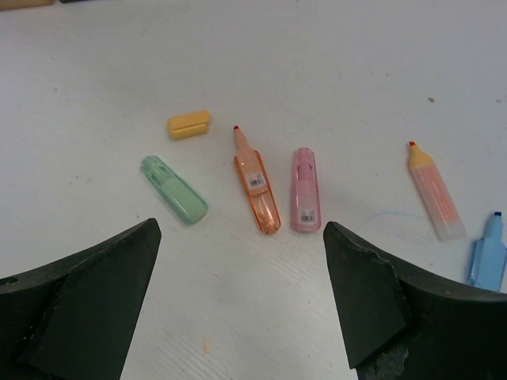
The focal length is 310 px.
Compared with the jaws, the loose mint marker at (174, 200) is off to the left.
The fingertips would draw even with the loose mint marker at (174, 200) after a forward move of 10.0 centimeters.
